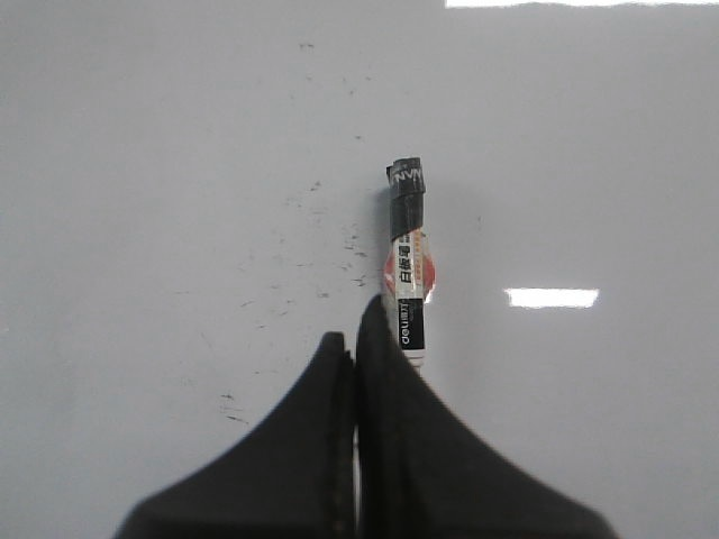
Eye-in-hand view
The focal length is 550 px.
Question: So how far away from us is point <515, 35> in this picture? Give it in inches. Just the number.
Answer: 14.0

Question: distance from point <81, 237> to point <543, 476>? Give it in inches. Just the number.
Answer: 12.1

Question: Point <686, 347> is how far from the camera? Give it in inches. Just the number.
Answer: 12.8

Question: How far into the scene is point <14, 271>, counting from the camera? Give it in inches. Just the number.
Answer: 13.5

